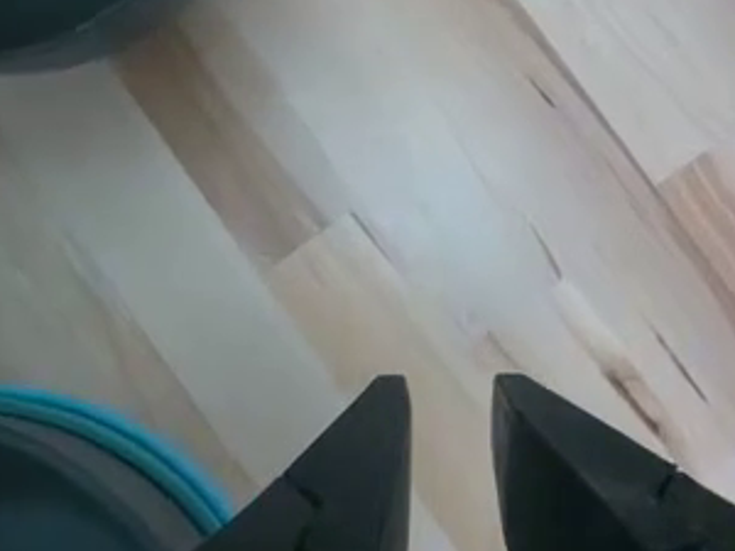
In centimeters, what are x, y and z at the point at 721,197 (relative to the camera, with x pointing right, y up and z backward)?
(12.6, 2.8, -28.1)

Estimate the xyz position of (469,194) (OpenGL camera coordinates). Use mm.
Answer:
(36, 28, -279)

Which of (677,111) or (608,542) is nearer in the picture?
(608,542)

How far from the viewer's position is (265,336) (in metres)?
0.275

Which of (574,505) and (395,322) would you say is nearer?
(574,505)

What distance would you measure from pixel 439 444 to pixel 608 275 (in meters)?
0.084

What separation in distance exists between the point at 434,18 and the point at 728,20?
0.350 feet

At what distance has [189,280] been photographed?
0.276 metres

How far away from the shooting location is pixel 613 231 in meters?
0.279

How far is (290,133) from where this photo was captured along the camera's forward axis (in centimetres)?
27.9

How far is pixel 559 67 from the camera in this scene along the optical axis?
28.1cm

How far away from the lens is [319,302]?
27.6 centimetres

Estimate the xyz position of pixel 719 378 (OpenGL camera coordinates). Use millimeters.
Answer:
(124, -36, -278)

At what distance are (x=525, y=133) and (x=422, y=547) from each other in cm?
14.9

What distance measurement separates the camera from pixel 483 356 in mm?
277

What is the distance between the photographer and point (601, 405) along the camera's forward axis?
27.7 cm

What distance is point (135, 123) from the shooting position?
0.277 meters

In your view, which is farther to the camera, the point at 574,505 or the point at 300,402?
the point at 300,402

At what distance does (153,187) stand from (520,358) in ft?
0.464

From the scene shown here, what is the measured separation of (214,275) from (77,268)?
47 millimetres
